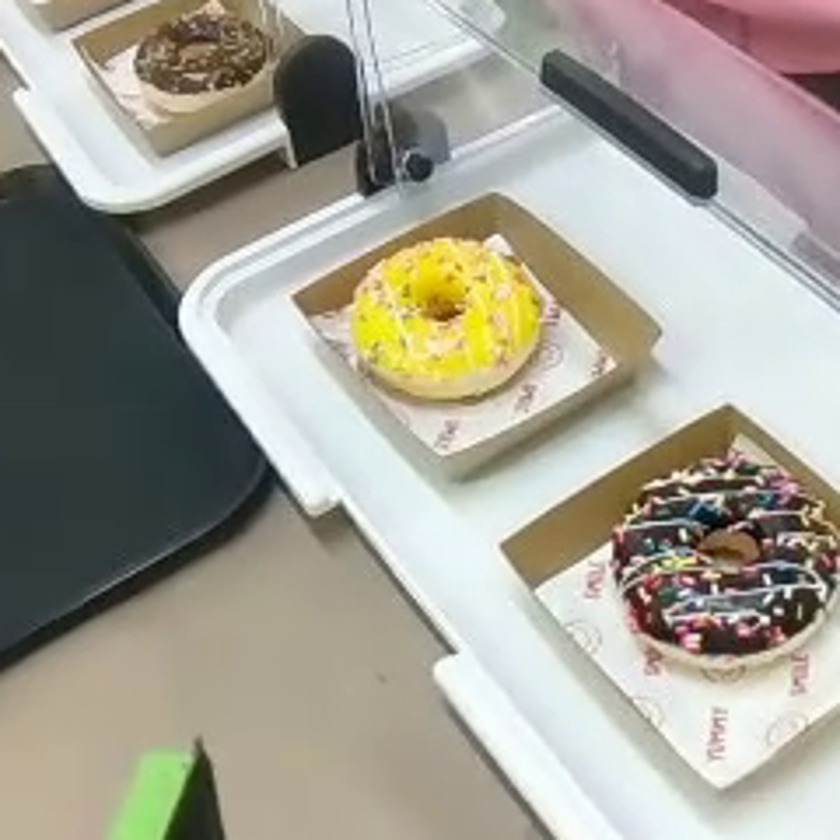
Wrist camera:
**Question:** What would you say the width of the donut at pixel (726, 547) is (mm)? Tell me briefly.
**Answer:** The donut at pixel (726, 547) is roughly 86mm across.

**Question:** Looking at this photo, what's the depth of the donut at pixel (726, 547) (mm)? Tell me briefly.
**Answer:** The camera depth at the donut at pixel (726, 547) is 498mm.

